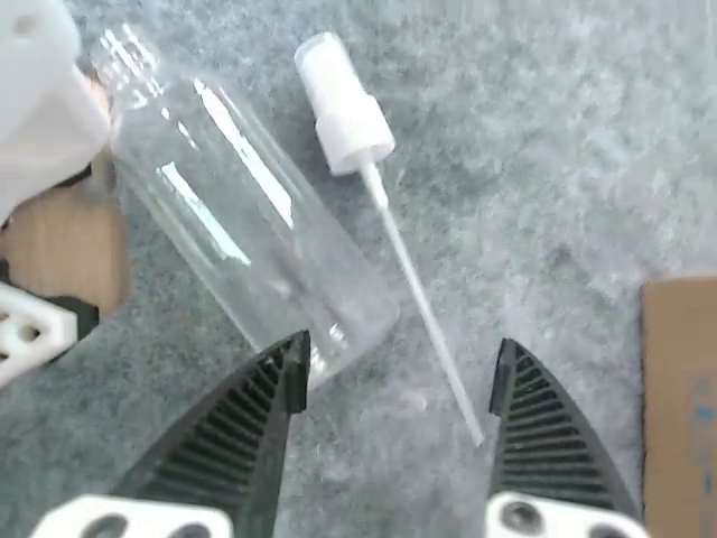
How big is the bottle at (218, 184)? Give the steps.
Actual size ~ 14.2 cm
Edges: (103, 33), (353, 360)
Apparent size = sqrt((353 - 103)**2 + (360 - 33)**2) = 412 px
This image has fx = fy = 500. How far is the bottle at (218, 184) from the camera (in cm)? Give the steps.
Depth = focal length * actual size / apparent size = 500 * 14.2 / 412 = 17.2 cm
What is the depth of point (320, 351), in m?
0.175
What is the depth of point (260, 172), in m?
0.178
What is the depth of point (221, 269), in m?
0.171
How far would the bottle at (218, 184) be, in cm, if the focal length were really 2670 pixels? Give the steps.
Depth = focal length * actual size / apparent size = 2670 * 14.2 / 412 = 92.0 cm
